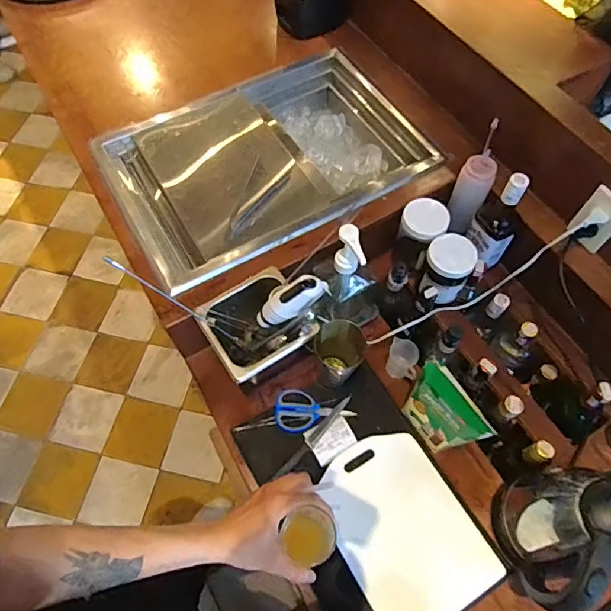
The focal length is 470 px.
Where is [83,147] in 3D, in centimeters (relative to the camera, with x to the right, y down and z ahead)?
(-49.3, -35.2, 103.5)

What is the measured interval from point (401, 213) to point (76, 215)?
156.3 cm

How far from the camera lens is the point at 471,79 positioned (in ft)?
3.349

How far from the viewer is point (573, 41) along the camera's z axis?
0.929m

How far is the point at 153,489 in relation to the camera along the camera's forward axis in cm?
147.4

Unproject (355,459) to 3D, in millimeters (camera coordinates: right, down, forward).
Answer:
(89, 276, 831)

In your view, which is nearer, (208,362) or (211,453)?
(208,362)

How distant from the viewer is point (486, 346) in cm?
102.0

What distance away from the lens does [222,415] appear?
909mm

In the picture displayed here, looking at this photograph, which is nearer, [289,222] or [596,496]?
[596,496]

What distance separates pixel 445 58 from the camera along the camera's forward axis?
3.467 feet

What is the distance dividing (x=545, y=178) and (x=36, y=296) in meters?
1.793

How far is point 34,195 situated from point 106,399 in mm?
1044

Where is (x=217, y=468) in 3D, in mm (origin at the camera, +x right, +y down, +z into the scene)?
(-282, 522, 1494)

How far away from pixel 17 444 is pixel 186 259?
1111 mm

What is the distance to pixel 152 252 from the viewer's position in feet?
2.855

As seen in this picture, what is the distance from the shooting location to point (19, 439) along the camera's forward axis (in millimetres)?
1545

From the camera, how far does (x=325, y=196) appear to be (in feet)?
3.128

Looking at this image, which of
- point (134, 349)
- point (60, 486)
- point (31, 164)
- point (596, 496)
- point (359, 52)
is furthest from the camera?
point (31, 164)

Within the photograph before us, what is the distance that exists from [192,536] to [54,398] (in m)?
1.315

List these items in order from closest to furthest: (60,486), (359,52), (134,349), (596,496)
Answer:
(596,496), (359,52), (60,486), (134,349)

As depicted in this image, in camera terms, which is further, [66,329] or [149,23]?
[66,329]

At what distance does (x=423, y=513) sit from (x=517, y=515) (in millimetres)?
149
